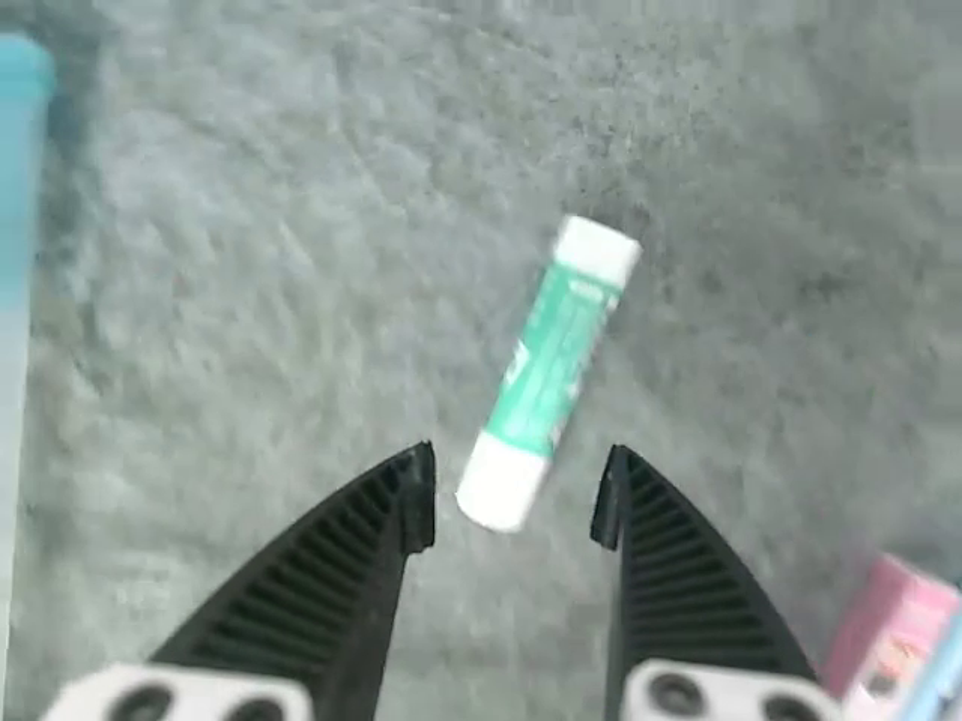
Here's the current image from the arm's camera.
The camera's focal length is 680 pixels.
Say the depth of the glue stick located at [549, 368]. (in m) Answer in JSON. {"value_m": 0.191}
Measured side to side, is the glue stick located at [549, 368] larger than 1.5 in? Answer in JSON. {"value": false}
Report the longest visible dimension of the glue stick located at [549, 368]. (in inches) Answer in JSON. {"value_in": 3.6}
